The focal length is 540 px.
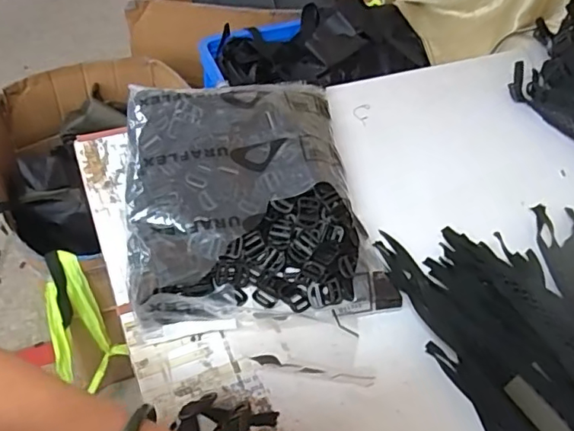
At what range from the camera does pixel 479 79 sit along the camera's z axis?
845 mm

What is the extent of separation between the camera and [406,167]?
727 millimetres

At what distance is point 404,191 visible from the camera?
69.3 cm

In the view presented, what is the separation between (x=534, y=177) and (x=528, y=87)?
0.539 feet

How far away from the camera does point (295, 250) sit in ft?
1.960

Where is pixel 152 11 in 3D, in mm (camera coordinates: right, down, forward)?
(-296, -451, 1182)

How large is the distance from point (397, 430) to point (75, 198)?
0.796 m

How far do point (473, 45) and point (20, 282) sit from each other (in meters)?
1.242

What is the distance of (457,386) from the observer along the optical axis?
0.527 m

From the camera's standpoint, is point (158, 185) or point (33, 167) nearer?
point (158, 185)

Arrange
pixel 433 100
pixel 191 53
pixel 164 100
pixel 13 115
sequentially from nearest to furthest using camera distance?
1. pixel 164 100
2. pixel 433 100
3. pixel 13 115
4. pixel 191 53

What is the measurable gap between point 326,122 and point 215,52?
0.496 meters

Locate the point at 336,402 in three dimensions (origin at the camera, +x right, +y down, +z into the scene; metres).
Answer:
(0.046, 0.175, 0.503)

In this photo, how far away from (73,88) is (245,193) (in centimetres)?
71.2

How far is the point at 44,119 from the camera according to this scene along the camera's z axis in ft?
3.843

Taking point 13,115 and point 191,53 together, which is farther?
point 191,53

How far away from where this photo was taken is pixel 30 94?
1.115 m

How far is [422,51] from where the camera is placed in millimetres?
1177

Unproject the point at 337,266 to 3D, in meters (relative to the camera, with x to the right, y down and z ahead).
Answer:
(0.055, 0.056, 0.585)

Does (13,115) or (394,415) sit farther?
(13,115)

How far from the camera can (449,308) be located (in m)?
0.567

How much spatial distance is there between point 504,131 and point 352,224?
32.6 centimetres

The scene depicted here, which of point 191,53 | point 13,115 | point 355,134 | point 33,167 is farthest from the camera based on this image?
point 191,53
